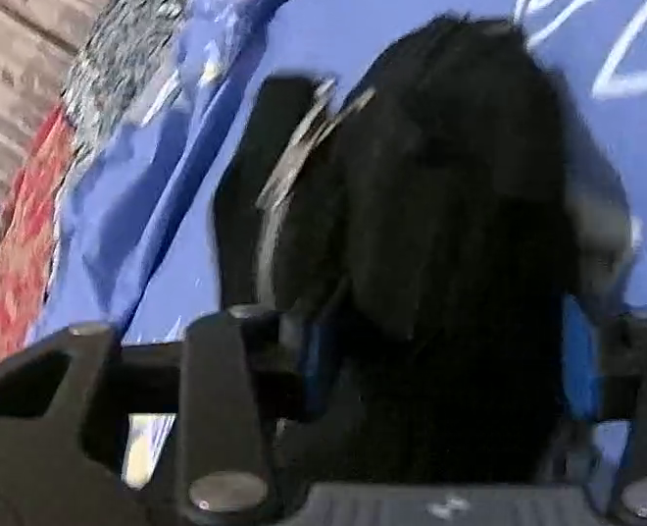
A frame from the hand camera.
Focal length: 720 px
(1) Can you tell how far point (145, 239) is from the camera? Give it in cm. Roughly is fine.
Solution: It's roughly 56 centimeters from the lens.
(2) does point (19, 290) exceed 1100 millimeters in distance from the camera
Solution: no
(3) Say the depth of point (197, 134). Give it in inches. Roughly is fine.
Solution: Roughly 21 inches.
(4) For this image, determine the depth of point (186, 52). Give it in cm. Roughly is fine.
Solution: Looks like 61 centimeters.
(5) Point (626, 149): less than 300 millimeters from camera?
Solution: yes
